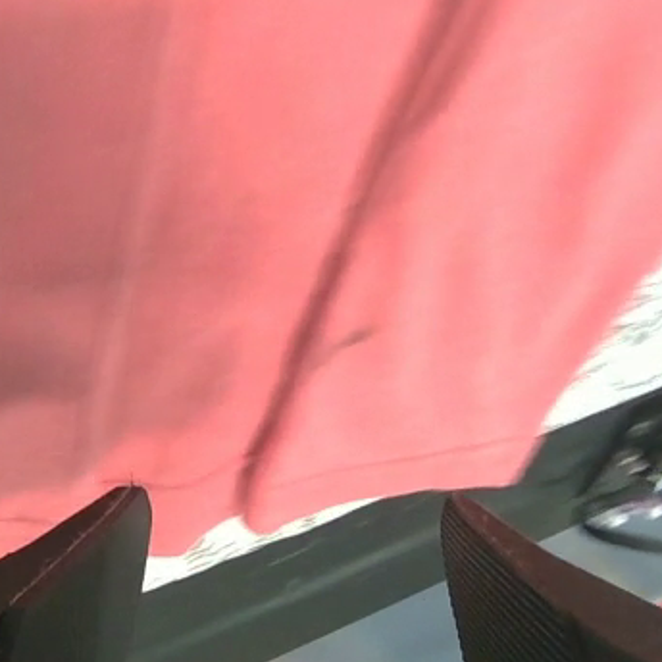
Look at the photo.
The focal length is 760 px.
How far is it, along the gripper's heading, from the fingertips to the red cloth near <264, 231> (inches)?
2
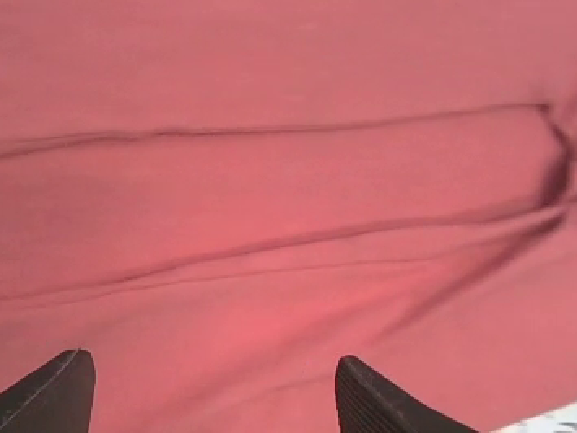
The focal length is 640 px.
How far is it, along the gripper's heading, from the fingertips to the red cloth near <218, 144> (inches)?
5
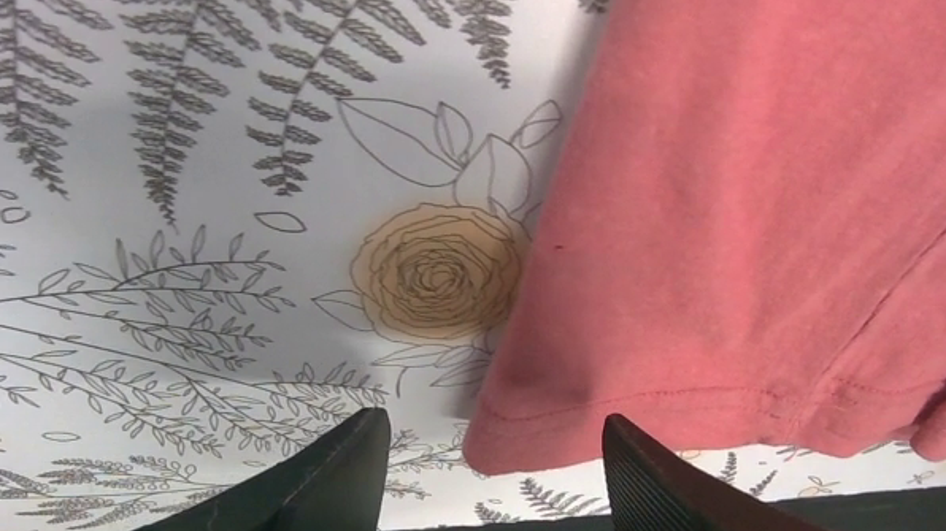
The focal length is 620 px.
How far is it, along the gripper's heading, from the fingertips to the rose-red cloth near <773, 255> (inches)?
1
